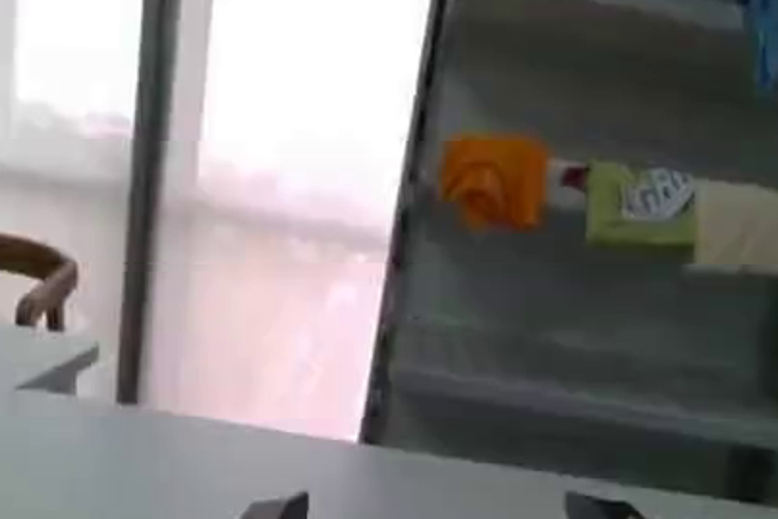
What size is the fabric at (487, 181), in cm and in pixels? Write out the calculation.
True span ≈ 17.9 cm
Opposite edges: (440, 179), (544, 184)
Span in pixels = √((544 − 440)² + (184 − 179)²) = 104 px
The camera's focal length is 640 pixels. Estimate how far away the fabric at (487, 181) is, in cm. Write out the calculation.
Distance = focal length × true span ÷ span in pixels = 640 × 17.9 ÷ 104 = 110.2 cm
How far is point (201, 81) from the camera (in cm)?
164.9
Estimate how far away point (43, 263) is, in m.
1.583
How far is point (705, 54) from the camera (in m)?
1.238
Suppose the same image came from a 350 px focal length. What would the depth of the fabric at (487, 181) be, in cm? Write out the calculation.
Distance = focal length × true span ÷ span in pixels = 350 × 17.9 ÷ 104 = 60.2 cm
